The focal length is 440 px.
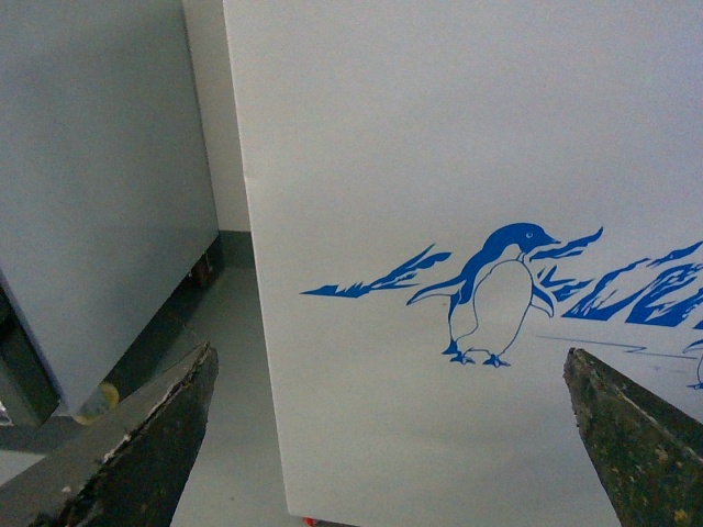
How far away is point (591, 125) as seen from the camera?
0.244 metres

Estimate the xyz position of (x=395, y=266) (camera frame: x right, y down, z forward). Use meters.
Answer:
(0.031, -0.003, 0.306)

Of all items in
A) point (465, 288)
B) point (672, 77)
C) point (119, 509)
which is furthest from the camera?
point (465, 288)

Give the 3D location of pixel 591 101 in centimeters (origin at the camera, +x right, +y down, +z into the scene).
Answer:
(13.2, -9.2, 23.8)

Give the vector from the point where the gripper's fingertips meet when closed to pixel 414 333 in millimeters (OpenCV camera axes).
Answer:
(40, 27, 235)

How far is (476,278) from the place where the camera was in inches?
11.91

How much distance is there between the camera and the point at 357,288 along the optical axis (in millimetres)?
320

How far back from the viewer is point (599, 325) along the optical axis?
31.4 centimetres

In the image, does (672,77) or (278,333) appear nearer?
(672,77)

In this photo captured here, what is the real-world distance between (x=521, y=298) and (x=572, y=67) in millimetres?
150

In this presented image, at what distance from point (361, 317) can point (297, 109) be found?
0.158m

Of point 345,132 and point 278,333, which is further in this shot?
point 278,333

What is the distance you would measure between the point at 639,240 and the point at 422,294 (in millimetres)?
143

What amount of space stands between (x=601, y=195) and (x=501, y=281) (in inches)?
3.21

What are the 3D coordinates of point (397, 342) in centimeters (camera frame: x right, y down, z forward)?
(3.6, 5.6, 34.4)

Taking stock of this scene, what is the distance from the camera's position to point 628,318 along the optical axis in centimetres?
30.4

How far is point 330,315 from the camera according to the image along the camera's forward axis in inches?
13.44

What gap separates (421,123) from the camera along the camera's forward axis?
0.254m

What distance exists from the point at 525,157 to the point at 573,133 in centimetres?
2.8

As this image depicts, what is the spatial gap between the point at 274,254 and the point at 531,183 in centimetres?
17.9

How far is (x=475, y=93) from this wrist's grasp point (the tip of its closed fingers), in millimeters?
194

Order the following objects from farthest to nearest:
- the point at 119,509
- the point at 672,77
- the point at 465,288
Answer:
the point at 465,288 > the point at 672,77 > the point at 119,509

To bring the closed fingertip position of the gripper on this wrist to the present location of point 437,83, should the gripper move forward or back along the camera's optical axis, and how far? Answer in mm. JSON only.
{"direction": "forward", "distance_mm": 140}

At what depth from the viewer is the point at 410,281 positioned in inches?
12.23

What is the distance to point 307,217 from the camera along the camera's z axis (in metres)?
0.299

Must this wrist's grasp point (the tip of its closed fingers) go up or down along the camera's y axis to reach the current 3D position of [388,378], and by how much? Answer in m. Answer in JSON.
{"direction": "down", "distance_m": 0.069}

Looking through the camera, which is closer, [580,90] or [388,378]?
[580,90]
